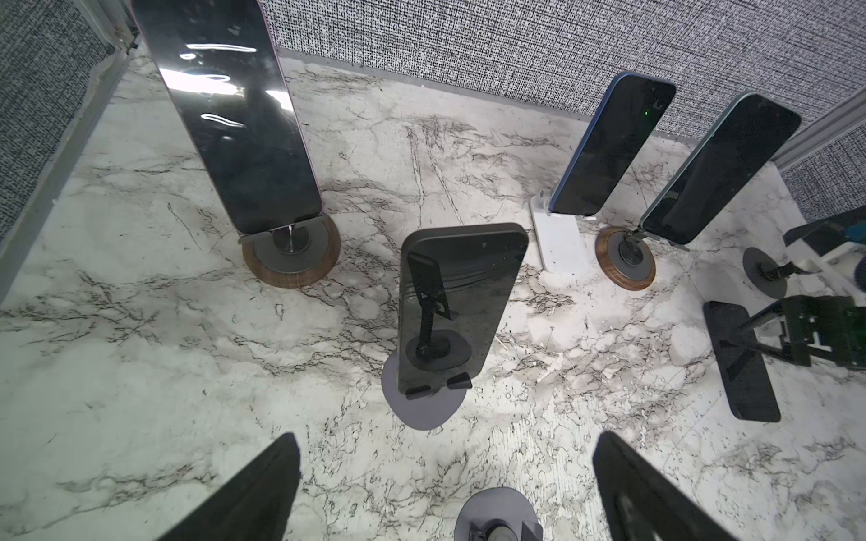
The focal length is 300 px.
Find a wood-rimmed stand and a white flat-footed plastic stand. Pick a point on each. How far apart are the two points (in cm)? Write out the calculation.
Wood-rimmed stand: pixel (624, 254), depth ~ 41.7 cm
White flat-footed plastic stand: pixel (557, 231), depth ~ 41.0 cm
Difference in the image plane ~ 9.8 cm
Depth difference = 41.7 - 41.0 = 0.7 cm
Total distance = sqrt(difference in the image plane**2 + depth difference**2) = sqrt(9.8**2 + 0.7**2) = 9.8 cm
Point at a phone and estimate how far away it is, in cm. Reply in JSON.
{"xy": [636, 100], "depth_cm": 29.0}
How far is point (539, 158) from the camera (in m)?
0.469
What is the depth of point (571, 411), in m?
0.329
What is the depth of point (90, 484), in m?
0.223
